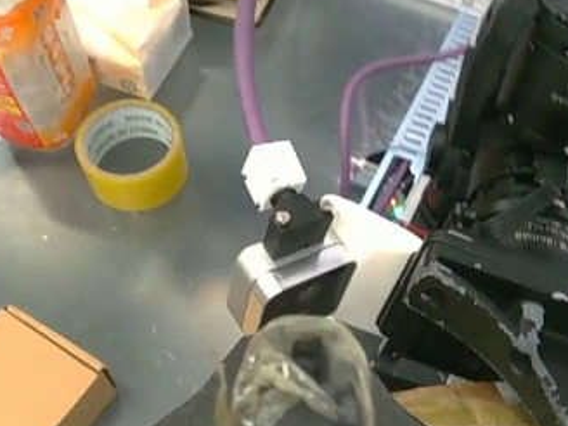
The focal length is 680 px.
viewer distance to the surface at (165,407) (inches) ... 20.3
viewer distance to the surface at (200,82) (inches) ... 27.3
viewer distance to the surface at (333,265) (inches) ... 9.6
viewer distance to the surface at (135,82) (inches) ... 25.9
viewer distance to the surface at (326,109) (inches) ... 26.7
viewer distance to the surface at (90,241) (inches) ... 23.5
